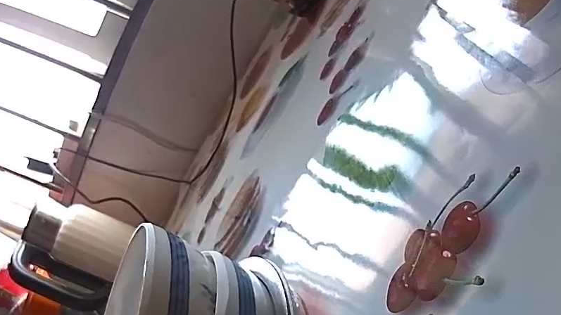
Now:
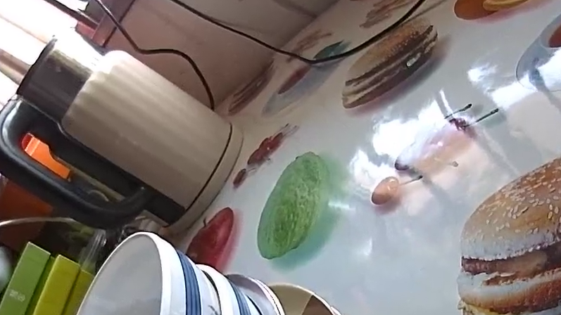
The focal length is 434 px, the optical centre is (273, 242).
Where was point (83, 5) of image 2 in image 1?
[50, 178]
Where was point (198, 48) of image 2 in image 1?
[131, 193]
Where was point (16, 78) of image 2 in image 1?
[14, 236]
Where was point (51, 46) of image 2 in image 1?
[35, 209]
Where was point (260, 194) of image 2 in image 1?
hidden
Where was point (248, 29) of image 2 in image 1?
[158, 172]
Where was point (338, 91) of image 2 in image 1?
[196, 196]
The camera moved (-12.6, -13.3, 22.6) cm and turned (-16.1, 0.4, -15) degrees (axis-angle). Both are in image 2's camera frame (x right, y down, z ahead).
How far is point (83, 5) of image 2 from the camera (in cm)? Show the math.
Match in image 1: (50, 178)
Lens distortion: too large to triangulate
Depth by eye ≈ 53.1 cm
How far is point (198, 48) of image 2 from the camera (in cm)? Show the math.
Match in image 1: (131, 193)
Lens distortion: too large to triangulate
Depth by eye ≈ 55.4 cm
